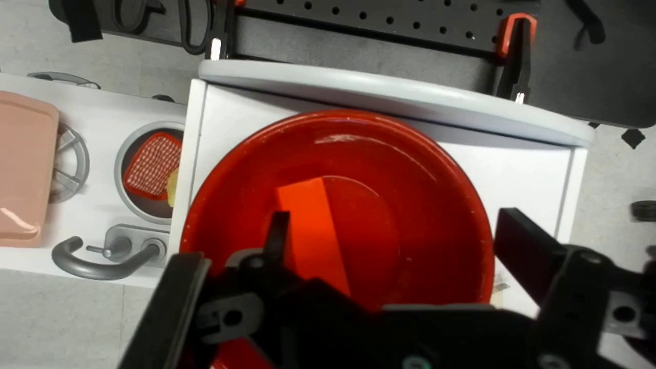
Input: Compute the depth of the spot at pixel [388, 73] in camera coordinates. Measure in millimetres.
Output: ~366 mm
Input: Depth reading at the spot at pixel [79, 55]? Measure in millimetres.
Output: ~1002 mm
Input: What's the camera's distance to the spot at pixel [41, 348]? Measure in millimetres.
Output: ~1051 mm
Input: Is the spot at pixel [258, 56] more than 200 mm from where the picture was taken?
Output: Yes
